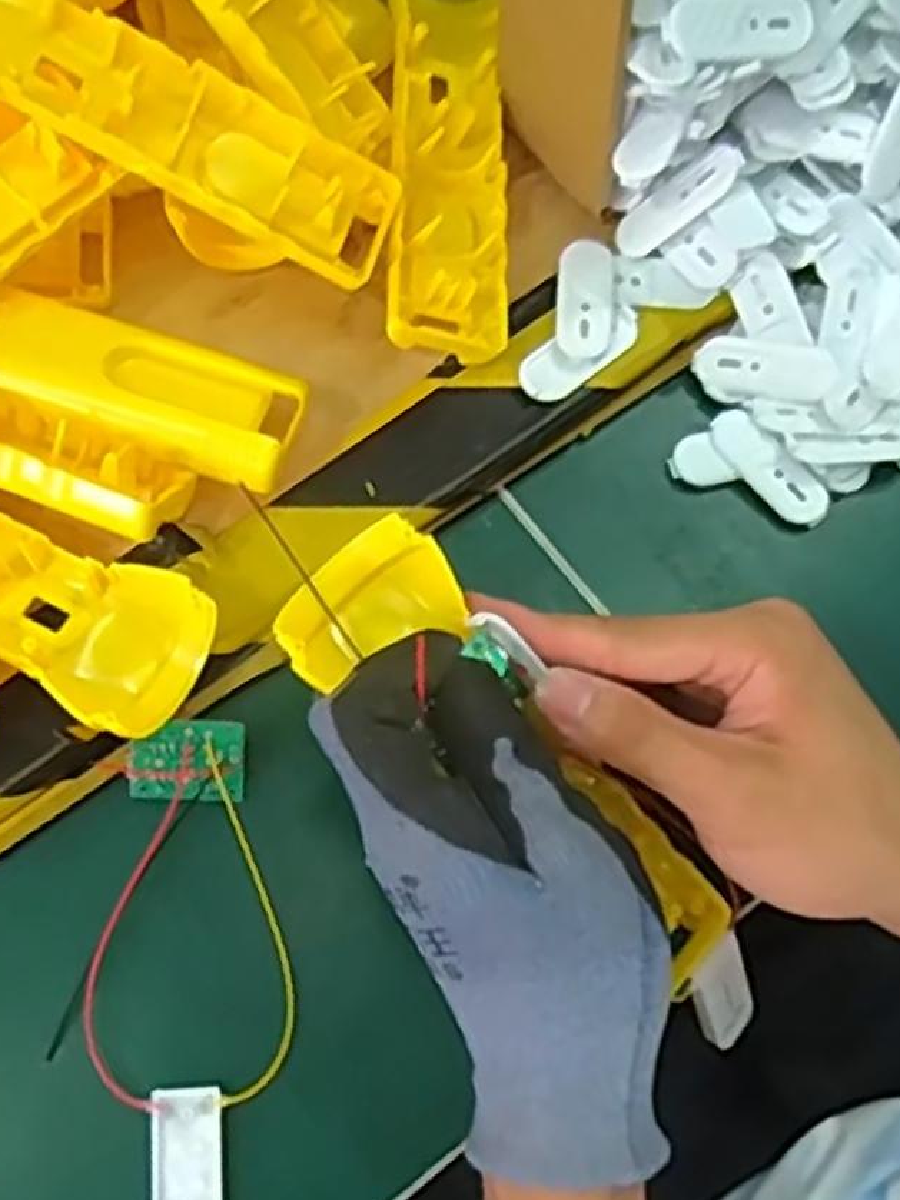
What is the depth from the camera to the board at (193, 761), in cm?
35.0
